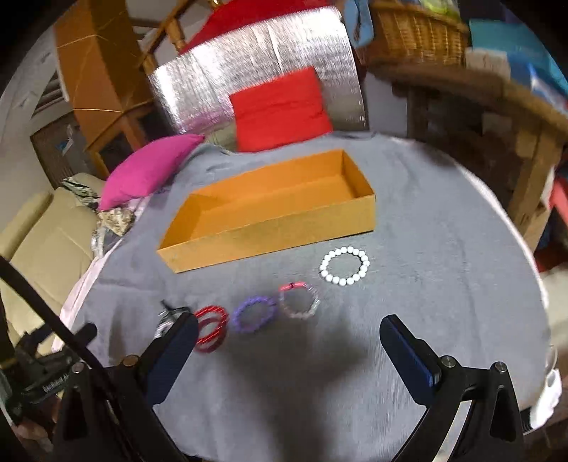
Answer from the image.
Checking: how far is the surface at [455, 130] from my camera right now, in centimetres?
It's about 59.2 centimetres away.
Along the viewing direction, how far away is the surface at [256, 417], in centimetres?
That's 18.0 centimetres.
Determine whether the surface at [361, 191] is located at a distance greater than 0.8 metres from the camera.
no
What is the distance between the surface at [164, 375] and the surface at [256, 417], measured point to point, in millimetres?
171 millimetres or so.
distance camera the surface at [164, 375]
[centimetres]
Roughly 6.7 centimetres.
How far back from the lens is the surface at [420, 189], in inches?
13.9 inches.
